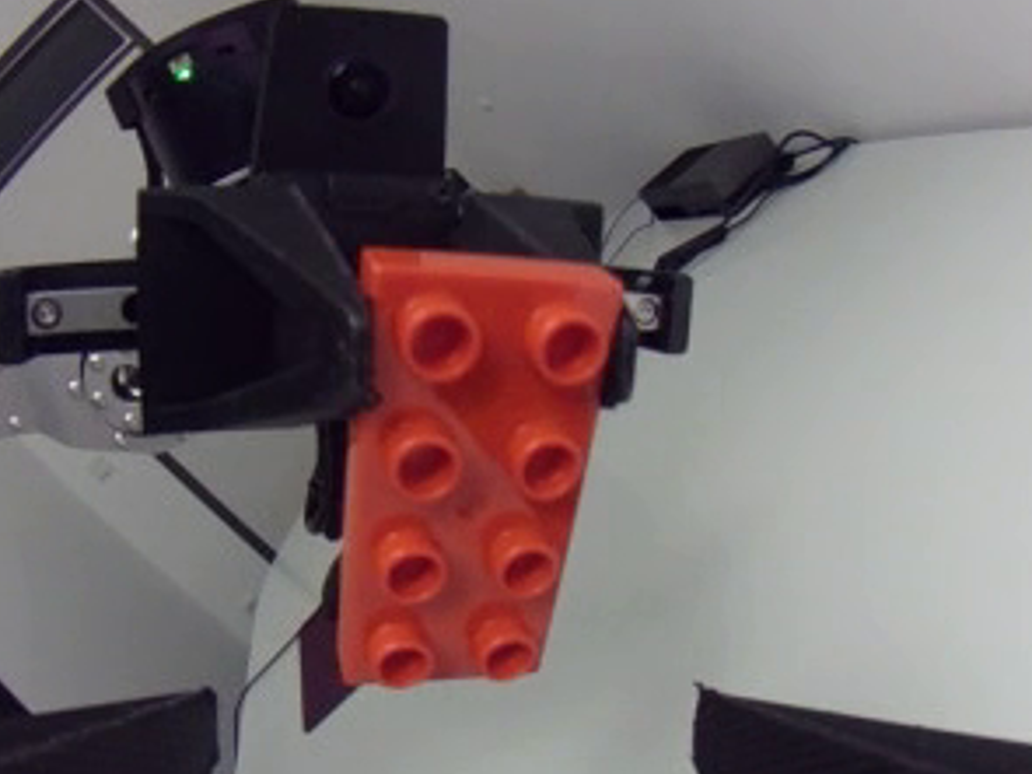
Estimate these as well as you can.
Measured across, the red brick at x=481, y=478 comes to 0.030 meters.
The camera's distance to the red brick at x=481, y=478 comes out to 0.105 meters.
